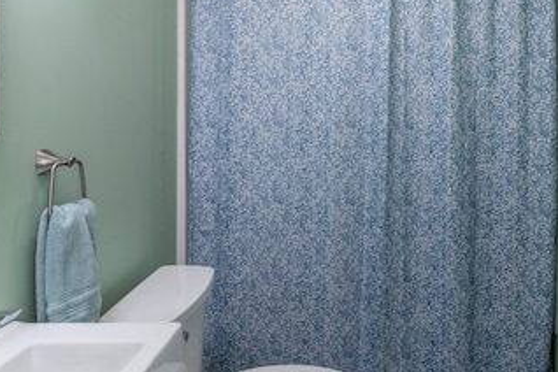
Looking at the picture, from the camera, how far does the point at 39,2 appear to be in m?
1.19

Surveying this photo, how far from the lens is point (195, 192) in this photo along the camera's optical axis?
7.11ft

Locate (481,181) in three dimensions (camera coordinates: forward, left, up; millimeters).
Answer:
(1995, -822, 18)

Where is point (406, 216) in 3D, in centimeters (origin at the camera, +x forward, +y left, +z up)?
(206, -52, -12)

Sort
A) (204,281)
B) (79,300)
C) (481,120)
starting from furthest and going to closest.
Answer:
(481,120)
(204,281)
(79,300)

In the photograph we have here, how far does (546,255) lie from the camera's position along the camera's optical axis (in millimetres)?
1970

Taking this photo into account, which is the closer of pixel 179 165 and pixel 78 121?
pixel 78 121

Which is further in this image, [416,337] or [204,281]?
[416,337]

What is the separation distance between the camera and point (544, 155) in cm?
193

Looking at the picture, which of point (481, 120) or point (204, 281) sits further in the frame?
point (481, 120)

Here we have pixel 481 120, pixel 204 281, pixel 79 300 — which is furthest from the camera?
pixel 481 120

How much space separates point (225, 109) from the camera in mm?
2119

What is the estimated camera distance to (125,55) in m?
1.62

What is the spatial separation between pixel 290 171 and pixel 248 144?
0.66 ft

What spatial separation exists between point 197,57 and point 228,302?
1.01 metres

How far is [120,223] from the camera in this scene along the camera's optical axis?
1.65 meters

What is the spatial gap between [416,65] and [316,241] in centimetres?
82

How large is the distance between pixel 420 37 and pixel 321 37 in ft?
1.31

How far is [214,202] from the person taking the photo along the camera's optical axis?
7.09ft

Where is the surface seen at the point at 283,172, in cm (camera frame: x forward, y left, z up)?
(211, -3, 6)

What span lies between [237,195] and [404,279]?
762mm

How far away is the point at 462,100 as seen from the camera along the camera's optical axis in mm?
1976

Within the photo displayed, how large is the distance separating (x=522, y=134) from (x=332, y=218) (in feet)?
2.75
